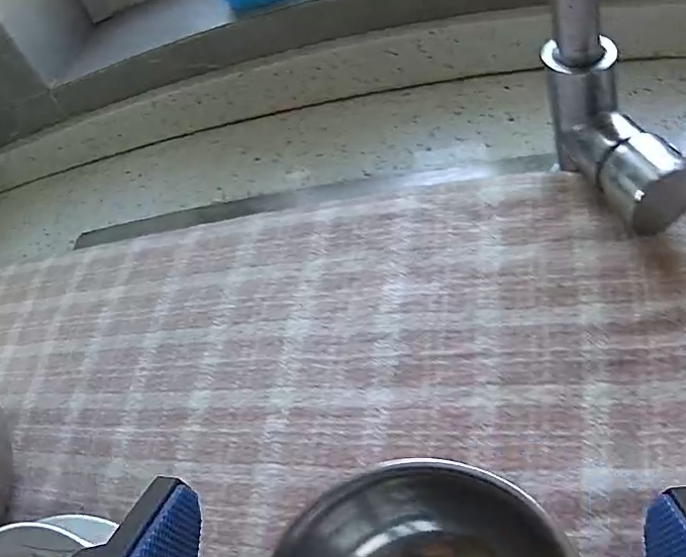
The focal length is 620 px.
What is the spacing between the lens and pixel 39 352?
388 mm

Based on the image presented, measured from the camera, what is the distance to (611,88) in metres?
0.267

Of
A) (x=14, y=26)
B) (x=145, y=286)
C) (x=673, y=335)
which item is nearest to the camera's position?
(x=673, y=335)

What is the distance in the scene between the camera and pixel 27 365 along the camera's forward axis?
0.386 metres

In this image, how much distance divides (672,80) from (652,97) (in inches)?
0.99

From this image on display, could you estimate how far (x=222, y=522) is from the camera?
0.270 m

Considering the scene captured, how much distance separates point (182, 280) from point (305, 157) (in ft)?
0.445

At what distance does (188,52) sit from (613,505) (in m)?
0.438

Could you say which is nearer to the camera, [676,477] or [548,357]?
[676,477]

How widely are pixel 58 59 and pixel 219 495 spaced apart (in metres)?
0.450

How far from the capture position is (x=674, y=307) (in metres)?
0.251

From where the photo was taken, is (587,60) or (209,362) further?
(209,362)

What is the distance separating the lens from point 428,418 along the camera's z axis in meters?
0.266

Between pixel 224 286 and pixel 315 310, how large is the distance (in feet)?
0.215

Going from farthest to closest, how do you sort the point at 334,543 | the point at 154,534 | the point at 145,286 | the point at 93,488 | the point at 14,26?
the point at 14,26
the point at 145,286
the point at 93,488
the point at 334,543
the point at 154,534

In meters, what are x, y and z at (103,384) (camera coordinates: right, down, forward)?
(-0.144, 0.061, 0.349)

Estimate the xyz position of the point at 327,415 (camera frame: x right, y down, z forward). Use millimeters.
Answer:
(-8, 63, 283)

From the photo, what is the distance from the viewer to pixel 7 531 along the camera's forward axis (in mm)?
247

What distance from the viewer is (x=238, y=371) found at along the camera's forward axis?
31.6cm

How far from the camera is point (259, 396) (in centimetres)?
30.2

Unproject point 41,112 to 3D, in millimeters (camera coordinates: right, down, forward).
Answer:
(-292, -161, 536)

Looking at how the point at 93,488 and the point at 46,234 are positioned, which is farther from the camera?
the point at 46,234

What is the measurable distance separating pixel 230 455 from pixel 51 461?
129 millimetres
